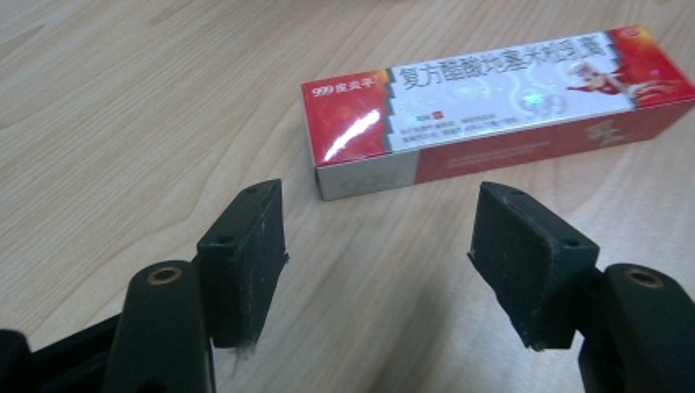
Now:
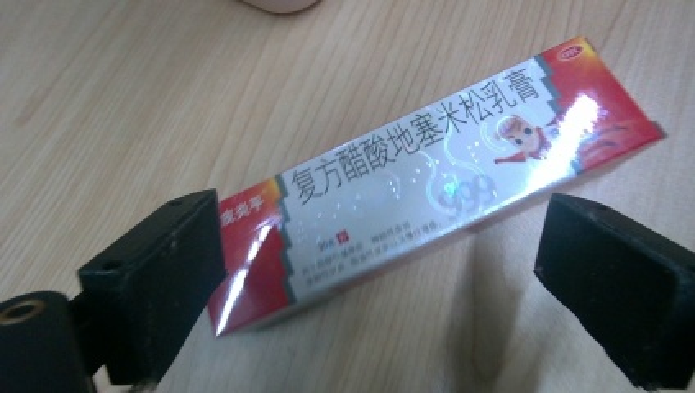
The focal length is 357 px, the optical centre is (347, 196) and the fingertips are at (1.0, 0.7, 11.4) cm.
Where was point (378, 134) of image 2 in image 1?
[475, 56]
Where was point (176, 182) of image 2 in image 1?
[279, 83]
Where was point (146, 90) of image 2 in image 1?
[267, 20]
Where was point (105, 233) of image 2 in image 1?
[207, 109]
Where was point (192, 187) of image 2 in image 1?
[293, 89]
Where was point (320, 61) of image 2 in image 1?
[417, 27]
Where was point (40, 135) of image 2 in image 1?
[166, 33]
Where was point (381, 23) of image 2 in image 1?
[471, 12]
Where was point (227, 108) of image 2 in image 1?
[334, 43]
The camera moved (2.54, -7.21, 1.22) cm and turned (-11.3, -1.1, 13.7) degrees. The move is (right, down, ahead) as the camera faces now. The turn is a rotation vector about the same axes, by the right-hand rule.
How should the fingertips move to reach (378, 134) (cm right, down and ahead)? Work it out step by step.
Same point in image 1: (475, 56)
Lens distortion: small
Corrected for the turn = (475, 56) rotated by (11.3, 1.1, -13.7) degrees = (448, -66)
Parallax in y = -66 − 134 = -200 px
Pixels from centre = -66 − 196 = -262 px
Depth = (focal length × move down − pixels from centre × move ahead) ÷ parallax = (357 × (-7.21) − (-262) × 1.22) ÷ (-200) = (-2573.97 − (-319.64)) ÷ (-200) = -2254.33 ÷ (-200) = 11.3 cm
Right of the camera = (x − centre x) × depth ÷ focal length = (378 − 347) × 11.3 ÷ 357 = 1.0 cm
Down from the camera = (y − centre y) × depth ÷ focal length = (134 − 196) × 11.3 ÷ 357 = -2.0 cm
From the fingertips = (right, down, depth) − fingertips = (1.0, -2.0, 11.3) − (1.0, 0.7, 11.4) = (0.0, -2.7, -0.1) cm
Between the fingers? no
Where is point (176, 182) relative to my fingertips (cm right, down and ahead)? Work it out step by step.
Same point in image 1: (279, 83)
Lens distortion: small
Corrected for the turn = (279, 83) rotated by (11.3, 1.1, -13.7) degrees = (245, 22)
Parallax in y = 22 − 182 = -160 px
Pixels from centre = 22 − 196 = -174 px
Depth = (focal length × move down − pixels from centre × move ahead) ÷ parallax = (357 × (-7.21) − (-174) × 1.22) ÷ (-160) = (-2573.97 − (-212.28)) ÷ (-160) = -2361.69 ÷ (-160) = 14.8 cm
Right of the camera = (x − centre x) × depth ÷ focal length = (176 − 347) × 14.8 ÷ 357 = -7.1 cm
Down from the camera = (y − centre y) × depth ÷ focal length = (182 − 196) × 14.8 ÷ 357 = -0.6 cm
From the fingertips = (right, down, depth) − fingertips = (-7.1, -0.6, 14.8) − (1.0, 0.7, 11.4) = (-8.1, -1.3, 3.4) cm
Between the fingers? no
